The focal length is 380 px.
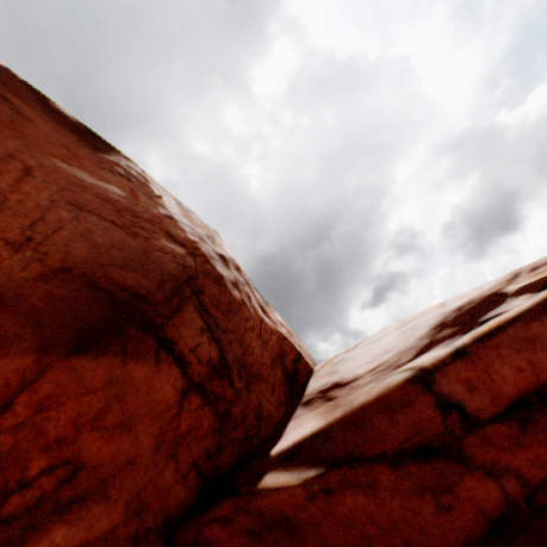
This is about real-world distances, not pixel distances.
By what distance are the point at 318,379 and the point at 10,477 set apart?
19.0 feet

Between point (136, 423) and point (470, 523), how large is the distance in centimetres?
426

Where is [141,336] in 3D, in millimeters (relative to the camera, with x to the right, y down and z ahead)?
(-1861, 920, 5382)

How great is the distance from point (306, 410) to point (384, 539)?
9.45ft

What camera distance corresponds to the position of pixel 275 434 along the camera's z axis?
646cm

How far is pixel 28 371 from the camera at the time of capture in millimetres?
4352

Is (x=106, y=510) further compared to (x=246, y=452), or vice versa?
(x=246, y=452)

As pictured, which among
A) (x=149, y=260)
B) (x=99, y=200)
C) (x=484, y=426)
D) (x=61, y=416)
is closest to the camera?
(x=61, y=416)

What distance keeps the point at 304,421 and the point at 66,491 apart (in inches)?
146

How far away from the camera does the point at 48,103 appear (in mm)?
8844

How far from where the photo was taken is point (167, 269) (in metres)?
6.29

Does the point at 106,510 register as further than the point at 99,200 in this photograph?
No

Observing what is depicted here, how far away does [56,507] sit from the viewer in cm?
393

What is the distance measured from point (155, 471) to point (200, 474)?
2.94 feet

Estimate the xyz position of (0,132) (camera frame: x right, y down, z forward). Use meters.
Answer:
(-4.64, -2.35, 6.92)

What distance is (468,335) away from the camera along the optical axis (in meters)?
5.80

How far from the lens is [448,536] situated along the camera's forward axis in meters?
4.00

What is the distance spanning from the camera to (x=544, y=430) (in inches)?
175

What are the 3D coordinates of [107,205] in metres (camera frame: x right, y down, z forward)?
(-2.81, -1.11, 6.73)

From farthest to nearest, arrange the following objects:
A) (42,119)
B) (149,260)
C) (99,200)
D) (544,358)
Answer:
(42,119), (99,200), (149,260), (544,358)

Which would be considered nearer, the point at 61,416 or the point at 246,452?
the point at 61,416

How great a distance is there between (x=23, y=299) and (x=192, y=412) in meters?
2.77

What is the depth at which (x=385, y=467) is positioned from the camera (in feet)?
15.1
